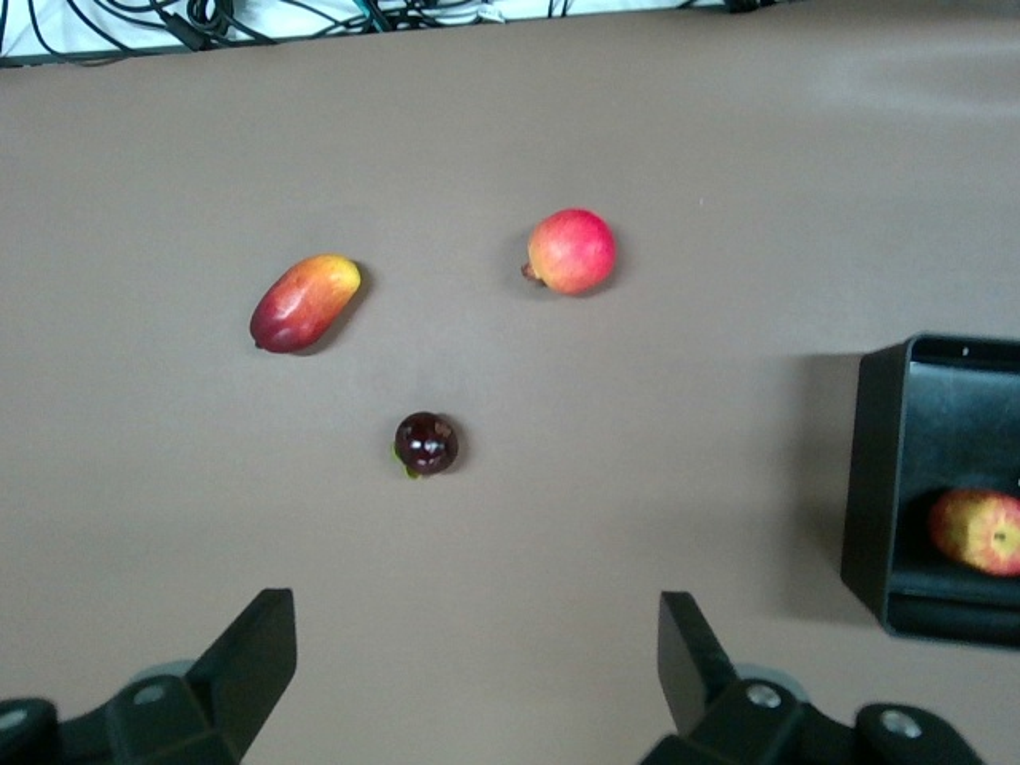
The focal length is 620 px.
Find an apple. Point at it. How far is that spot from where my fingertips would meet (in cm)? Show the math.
Where the fingertips would meet: at (476, 622), depth ≈ 16.4 cm
Apple: at (972, 521), depth ≈ 51.0 cm
Forward = object depth - fingertip depth = 51.0 - 16.4 = 34.6 cm
Right of the fingertips ≈ 39.2 cm
Down from the fingertips ≈ 4.8 cm
Total distance = √(forward² + right² + down²) = √(34.6² + 39.2² + 4.8²) = 52.5 cm
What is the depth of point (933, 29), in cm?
57.0
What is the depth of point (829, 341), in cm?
58.2
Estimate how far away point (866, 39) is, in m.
0.577
